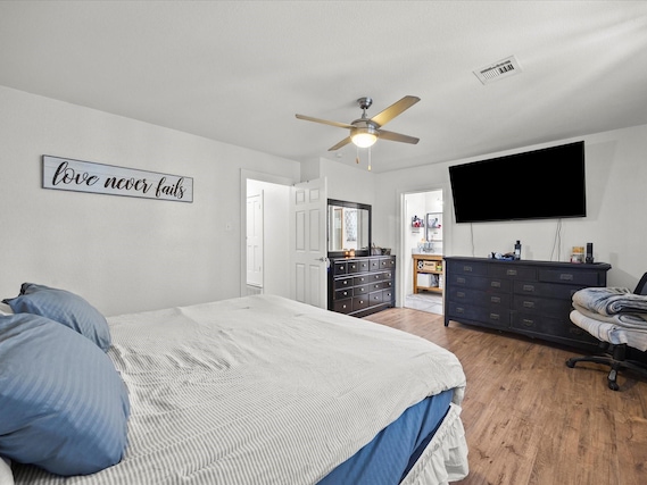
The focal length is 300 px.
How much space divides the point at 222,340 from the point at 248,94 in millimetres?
2027

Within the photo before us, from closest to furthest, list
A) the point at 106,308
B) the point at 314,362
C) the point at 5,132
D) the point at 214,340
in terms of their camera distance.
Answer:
the point at 314,362 → the point at 214,340 → the point at 5,132 → the point at 106,308

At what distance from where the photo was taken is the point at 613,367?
2.50 meters

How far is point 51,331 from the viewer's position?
3.33ft

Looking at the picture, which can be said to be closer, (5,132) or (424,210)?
(5,132)

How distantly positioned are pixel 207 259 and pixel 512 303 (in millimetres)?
3769

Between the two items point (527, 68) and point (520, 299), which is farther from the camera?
point (520, 299)

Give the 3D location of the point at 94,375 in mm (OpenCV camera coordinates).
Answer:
(-674, 394, 929)

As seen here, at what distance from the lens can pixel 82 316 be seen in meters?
1.49

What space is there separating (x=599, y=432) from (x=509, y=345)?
160 centimetres

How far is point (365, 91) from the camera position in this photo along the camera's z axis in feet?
8.08

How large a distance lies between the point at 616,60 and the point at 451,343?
291 cm

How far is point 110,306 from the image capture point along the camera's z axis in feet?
10.2

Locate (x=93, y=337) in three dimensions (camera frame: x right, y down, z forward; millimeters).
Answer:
(-1066, 445, 1462)

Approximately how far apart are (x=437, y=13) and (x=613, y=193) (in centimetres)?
323

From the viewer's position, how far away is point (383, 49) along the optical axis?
76.6 inches

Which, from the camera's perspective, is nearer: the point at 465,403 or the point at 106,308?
the point at 465,403

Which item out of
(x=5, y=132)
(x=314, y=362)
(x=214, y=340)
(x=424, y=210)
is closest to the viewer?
(x=314, y=362)

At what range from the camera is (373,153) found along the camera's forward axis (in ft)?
14.2

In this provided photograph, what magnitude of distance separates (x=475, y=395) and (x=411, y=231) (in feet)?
15.9

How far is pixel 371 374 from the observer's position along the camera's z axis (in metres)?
1.26

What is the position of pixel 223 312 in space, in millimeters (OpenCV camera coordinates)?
(-736, 522, 2282)

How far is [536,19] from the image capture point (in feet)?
5.39
